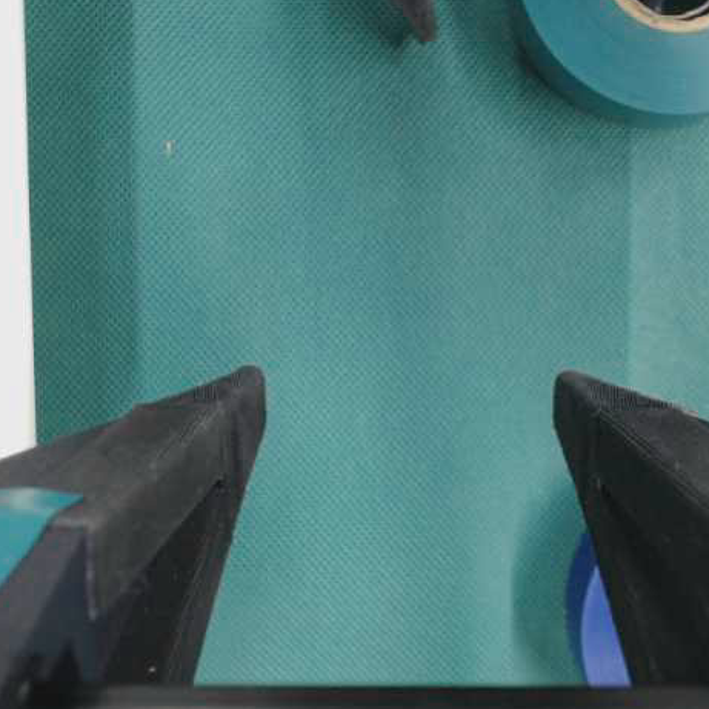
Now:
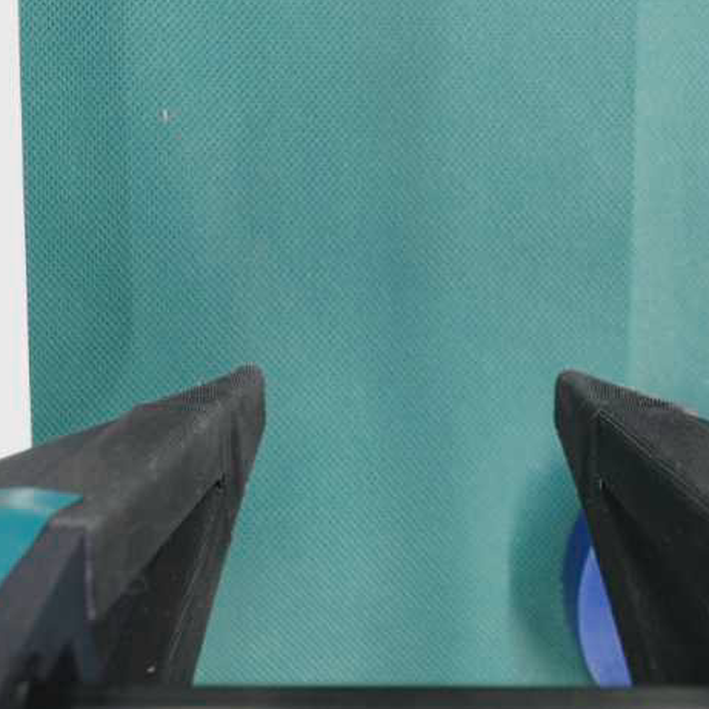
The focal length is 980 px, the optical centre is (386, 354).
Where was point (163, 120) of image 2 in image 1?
[167, 152]
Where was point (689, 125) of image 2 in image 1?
[686, 153]
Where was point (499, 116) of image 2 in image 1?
[497, 145]
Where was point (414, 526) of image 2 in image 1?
[417, 552]
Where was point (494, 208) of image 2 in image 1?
[494, 236]
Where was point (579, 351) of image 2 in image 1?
hidden
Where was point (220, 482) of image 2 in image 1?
on the gripper
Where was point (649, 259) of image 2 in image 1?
[648, 285]
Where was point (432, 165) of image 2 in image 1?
[432, 194]
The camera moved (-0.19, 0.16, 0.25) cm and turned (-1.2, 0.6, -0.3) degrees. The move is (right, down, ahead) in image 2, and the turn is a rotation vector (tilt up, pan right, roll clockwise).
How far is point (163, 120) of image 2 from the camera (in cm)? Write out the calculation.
Match in image 1: (167, 152)
Lens distortion: small
With the camera's turn undone = (167, 152) rotated by (1.2, -0.6, 0.3) degrees = (156, 129)
Disparity in y = 129 - 120 = 9 px, too small to triangulate
Depth ≈ 22.4 cm
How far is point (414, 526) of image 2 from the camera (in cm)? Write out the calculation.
Match in image 1: (417, 552)
Lens distortion: small
With the camera's turn undone = (417, 552) rotated by (1.2, -0.6, 0.3) degrees = (406, 531)
Disparity in x = 406 - 414 = -8 px, too small to triangulate
Depth ≈ 23.3 cm
